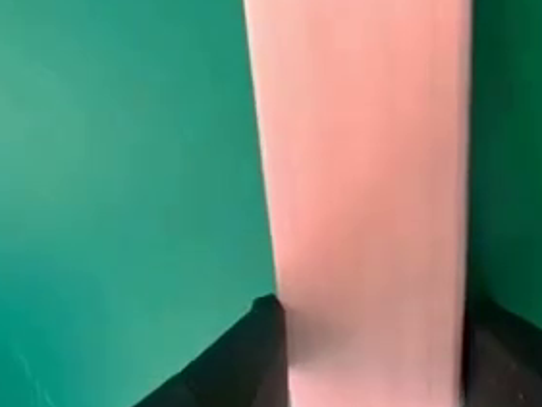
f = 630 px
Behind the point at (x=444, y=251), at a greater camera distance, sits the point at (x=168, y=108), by 26 mm.
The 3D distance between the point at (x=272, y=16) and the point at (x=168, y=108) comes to 35 mm.
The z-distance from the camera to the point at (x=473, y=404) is 92 mm.
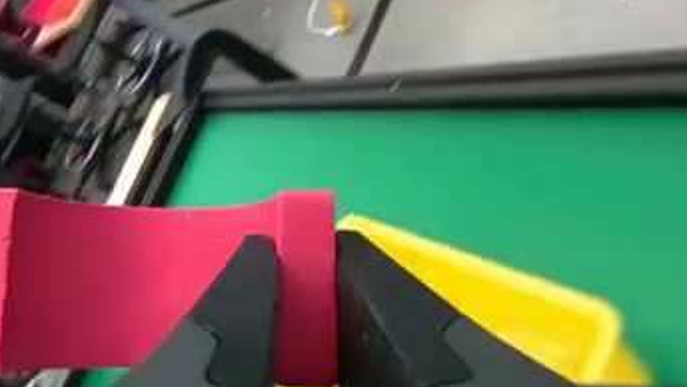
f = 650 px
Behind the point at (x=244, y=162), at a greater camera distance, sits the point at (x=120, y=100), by 2725 mm.
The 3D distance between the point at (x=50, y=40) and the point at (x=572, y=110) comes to 2504 mm.
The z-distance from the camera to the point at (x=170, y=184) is 657 mm.
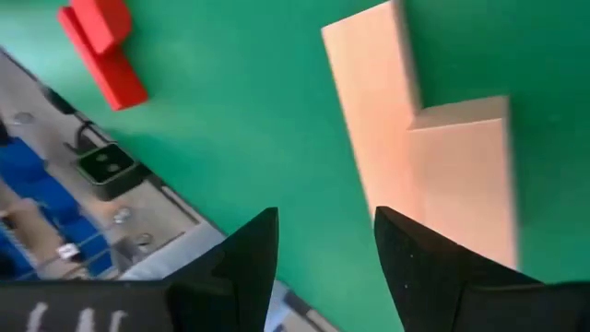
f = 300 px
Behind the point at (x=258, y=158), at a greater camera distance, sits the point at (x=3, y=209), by 2263 mm.
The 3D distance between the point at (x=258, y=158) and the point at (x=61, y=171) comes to 3447 mm.
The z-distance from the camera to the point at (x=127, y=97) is 228 mm.
